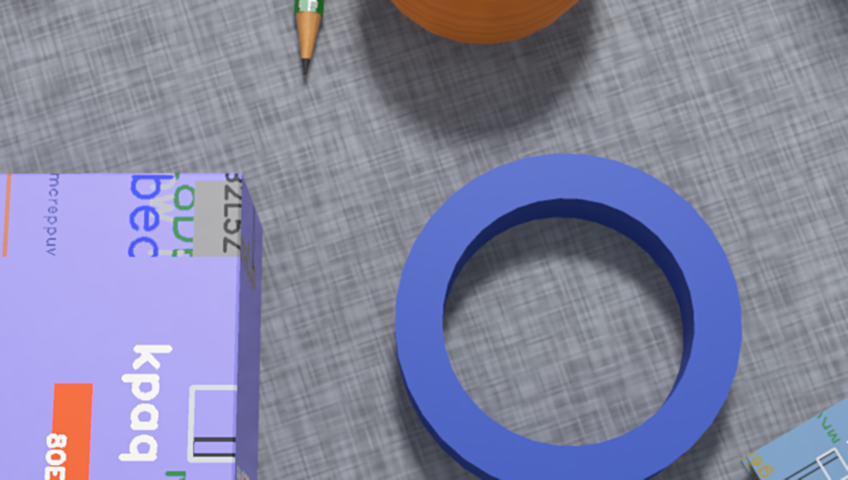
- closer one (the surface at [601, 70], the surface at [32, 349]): The surface at [32, 349].
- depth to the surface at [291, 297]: 56 cm.
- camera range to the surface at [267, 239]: 56 cm.
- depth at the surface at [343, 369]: 55 cm.
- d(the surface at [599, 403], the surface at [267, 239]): 12 cm.
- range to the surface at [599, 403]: 55 cm.
